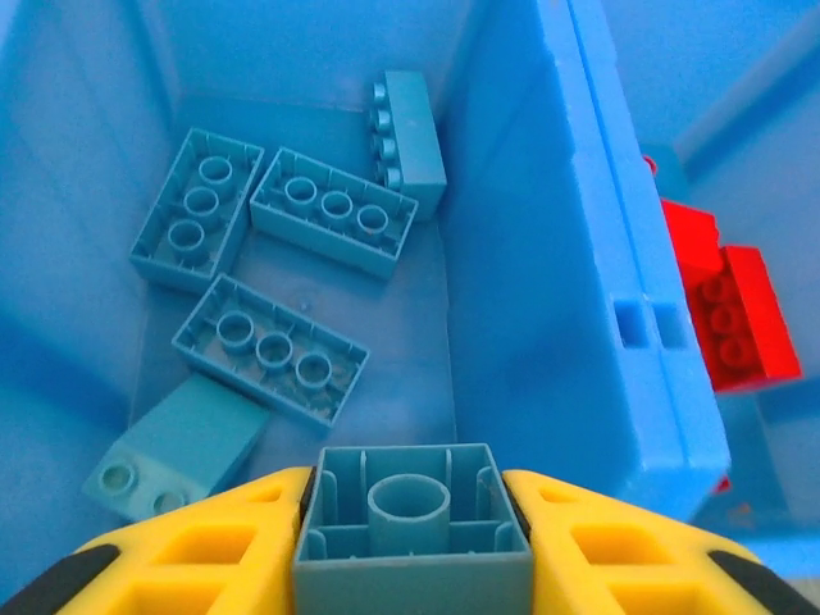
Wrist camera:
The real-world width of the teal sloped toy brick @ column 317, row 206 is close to 3.5 centimeters.
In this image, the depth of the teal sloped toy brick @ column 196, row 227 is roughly 19.2 centimeters.
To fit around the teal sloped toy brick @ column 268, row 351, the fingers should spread 3.3 centimeters.
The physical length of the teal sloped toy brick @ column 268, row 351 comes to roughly 6.2 centimeters.
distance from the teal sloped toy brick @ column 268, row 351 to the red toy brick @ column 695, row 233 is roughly 19.8 centimeters
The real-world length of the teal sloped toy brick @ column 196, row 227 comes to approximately 6.6 centimeters.
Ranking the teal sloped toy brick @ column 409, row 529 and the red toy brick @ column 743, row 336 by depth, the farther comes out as the red toy brick.
